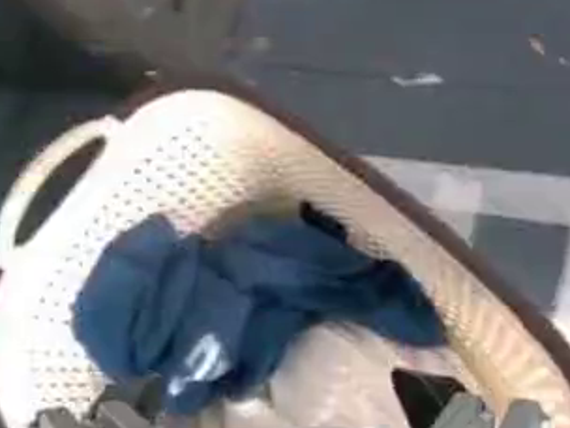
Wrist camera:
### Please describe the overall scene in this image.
A pale perforated basket containing a crumpled piece of dark blue fabric is seen from above. The surface beyond it is dark grey with lighter bands, and a few small scraps lie on it. Parts of a grey gripper are visible along the bottom edge.

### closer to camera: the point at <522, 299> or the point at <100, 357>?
The point at <522, 299>

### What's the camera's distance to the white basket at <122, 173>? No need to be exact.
44cm

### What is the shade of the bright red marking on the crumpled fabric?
The marking is white, not red.

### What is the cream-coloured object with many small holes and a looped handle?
It is a plastic basket, of the kind used for laundry.

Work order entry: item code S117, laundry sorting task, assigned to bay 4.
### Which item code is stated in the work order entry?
The item code stated in the work order entry is S117.

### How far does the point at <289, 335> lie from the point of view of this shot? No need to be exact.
46cm

